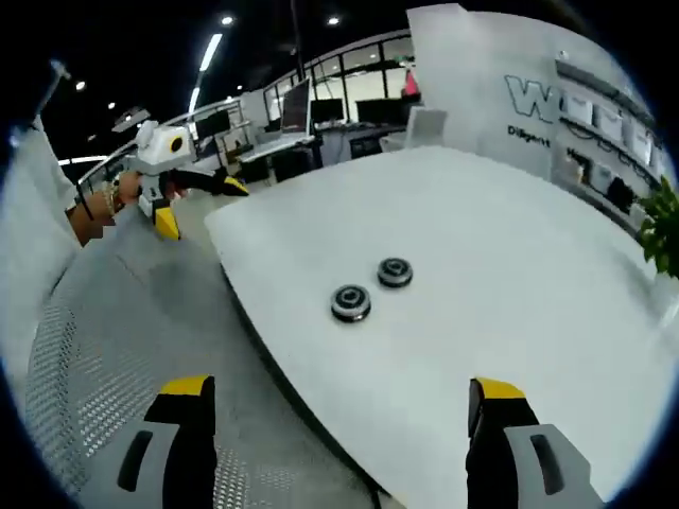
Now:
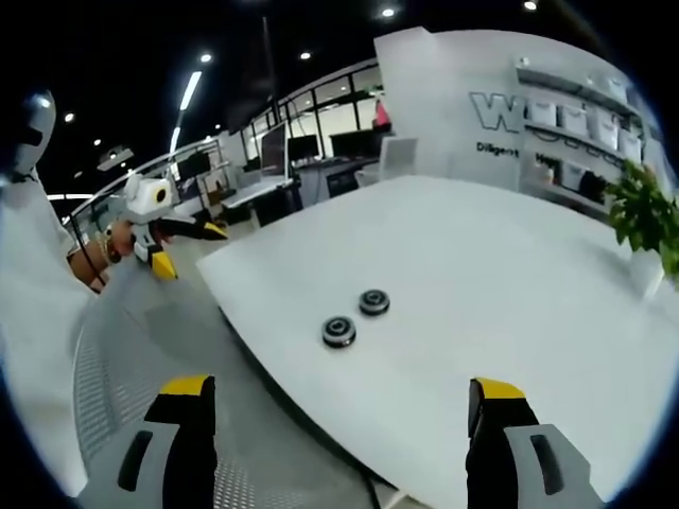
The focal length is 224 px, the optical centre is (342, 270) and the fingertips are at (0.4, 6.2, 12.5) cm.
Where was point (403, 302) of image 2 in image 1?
[427, 277]
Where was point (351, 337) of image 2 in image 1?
[365, 311]
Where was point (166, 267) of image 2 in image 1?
[169, 226]
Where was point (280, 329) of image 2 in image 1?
[287, 295]
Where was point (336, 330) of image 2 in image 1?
[349, 301]
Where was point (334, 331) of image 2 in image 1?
[346, 302]
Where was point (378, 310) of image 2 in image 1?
[398, 282]
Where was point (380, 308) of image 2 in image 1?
[401, 280]
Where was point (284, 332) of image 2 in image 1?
[292, 299]
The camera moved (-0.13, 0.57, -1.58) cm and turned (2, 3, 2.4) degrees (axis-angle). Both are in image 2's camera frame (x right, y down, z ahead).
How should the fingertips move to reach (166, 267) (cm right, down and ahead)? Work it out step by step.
Same point in image 1: (169, 226)
Lens distortion: too large to triangulate
Estimated depth ≈ 22.2 cm
Right of the camera ≈ -22.5 cm
Down from the camera ≈ -0.4 cm
From the fingertips = (right, down, depth) - fingertips = (-22.5, -0.4, 22.2) - (0.4, 6.2, 12.5) = (-22.9, -6.6, 9.7) cm
If I closed now, would that point be between the fingertips? no
